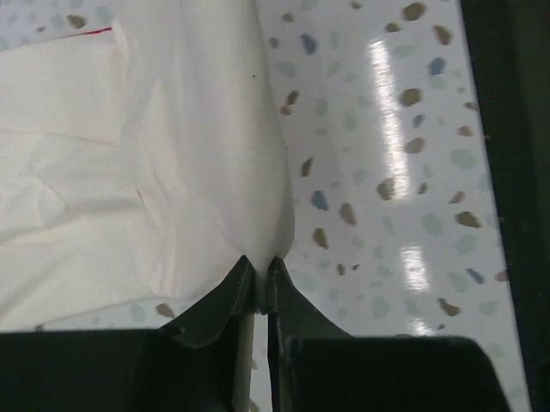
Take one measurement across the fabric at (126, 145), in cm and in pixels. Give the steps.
Actual size ≈ 24.6 cm
Endpoints: (107, 31), (152, 296)
Size in pixels = √((152 − 107)² + (296 − 31)²) = 269 px
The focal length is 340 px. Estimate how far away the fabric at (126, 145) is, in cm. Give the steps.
Distance = focal length × actual size / size in pixels = 340 × 24.6 / 269 = 31.1 cm
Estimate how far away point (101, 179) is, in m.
0.299
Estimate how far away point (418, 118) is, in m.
0.275
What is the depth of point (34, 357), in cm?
3.2
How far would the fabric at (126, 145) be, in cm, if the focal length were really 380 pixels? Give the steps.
Distance = focal length × actual size / size in pixels = 380 × 24.6 / 269 = 34.8 cm
